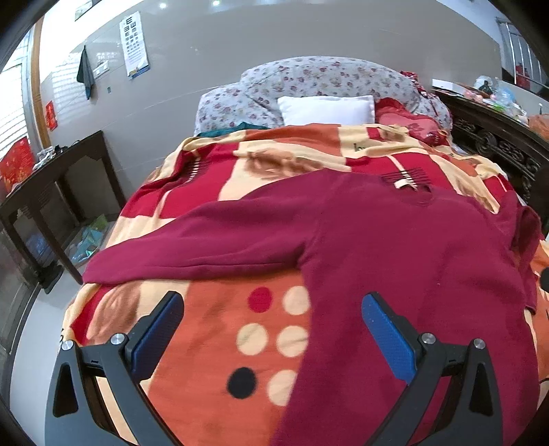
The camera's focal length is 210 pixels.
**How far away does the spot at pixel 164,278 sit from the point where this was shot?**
Looks like 23.8 cm.

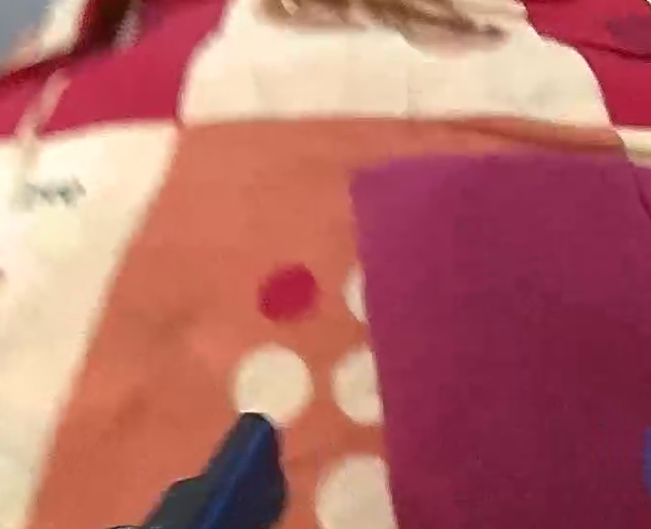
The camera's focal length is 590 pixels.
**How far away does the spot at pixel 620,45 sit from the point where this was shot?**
Looks like 38.6 cm.

